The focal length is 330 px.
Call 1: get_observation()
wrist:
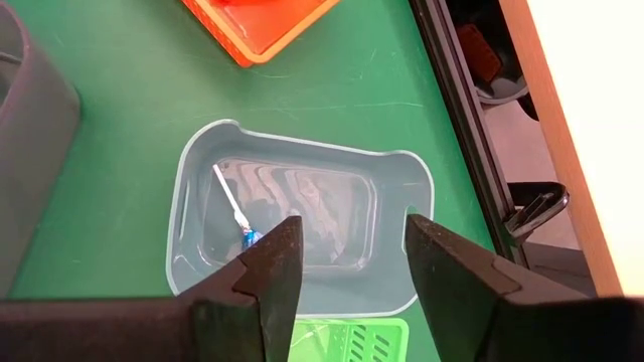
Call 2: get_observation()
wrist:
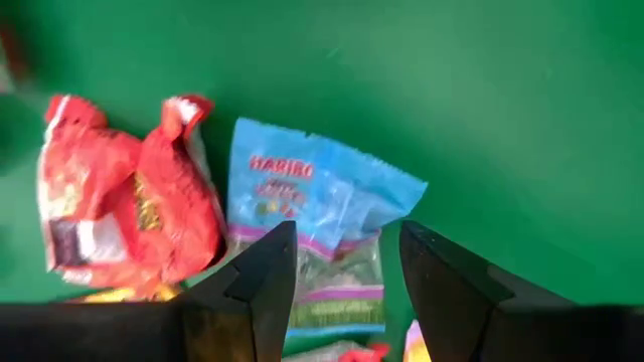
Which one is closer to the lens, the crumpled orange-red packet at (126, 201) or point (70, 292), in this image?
the crumpled orange-red packet at (126, 201)

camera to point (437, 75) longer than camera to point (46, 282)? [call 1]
yes

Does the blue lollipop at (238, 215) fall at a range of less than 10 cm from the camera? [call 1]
no

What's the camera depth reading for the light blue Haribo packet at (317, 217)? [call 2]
12.8 cm

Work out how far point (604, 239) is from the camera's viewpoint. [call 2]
12.9 cm

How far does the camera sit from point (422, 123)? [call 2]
12.7 cm

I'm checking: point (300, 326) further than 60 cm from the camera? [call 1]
no

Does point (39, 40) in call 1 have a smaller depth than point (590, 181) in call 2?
no

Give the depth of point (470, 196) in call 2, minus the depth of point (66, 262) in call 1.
-6.6 cm

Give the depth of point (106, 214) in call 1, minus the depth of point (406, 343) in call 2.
5.8 cm

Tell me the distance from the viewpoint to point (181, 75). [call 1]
22.2 cm

